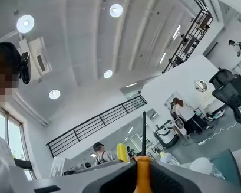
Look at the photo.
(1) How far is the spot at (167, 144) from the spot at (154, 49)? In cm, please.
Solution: 650.7
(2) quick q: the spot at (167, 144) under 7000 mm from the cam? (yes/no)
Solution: Yes.
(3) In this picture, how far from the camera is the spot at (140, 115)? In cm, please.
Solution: 496.6
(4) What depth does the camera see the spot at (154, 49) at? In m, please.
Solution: 6.246
